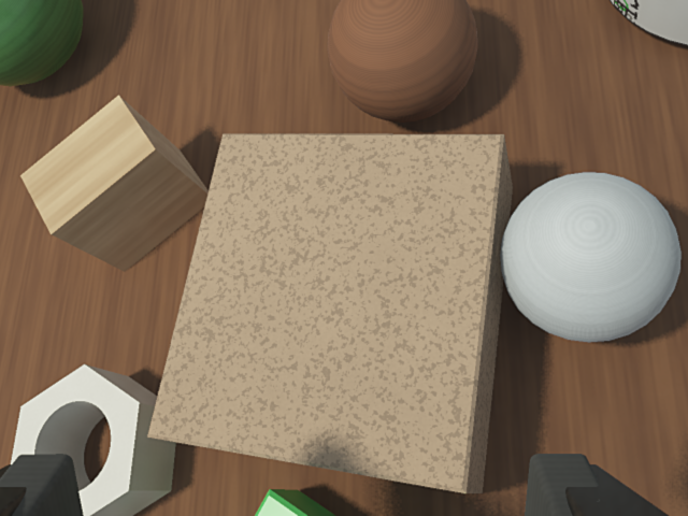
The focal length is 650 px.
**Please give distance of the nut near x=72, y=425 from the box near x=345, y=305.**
9.6 centimeters

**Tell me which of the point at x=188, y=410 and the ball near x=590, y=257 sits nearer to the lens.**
The ball near x=590, y=257

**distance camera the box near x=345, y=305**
15.3 centimeters

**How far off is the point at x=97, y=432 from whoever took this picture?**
19.9 centimeters

